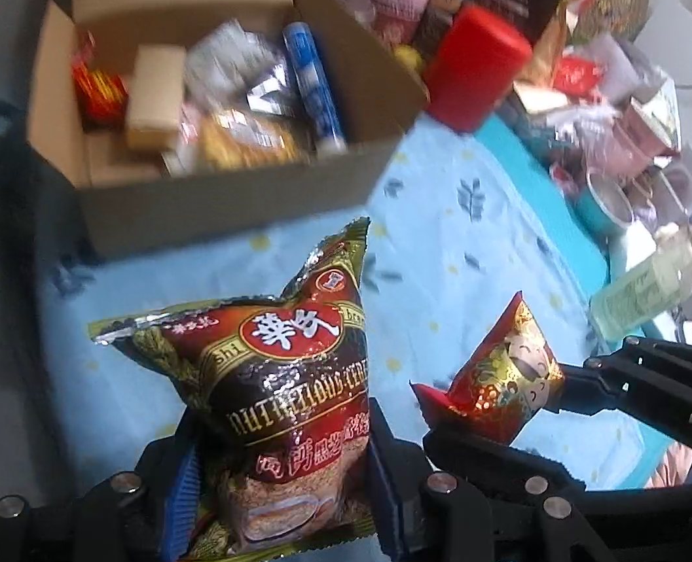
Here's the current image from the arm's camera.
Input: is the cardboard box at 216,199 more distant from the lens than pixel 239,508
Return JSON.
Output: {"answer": true}
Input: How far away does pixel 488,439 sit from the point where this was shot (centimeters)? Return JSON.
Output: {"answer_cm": 12.4}
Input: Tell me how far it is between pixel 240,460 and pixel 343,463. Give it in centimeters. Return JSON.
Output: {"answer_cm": 2.4}
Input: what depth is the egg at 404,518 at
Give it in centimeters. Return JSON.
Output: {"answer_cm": null}
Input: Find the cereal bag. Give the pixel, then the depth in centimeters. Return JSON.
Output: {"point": [281, 383], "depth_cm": 7.8}
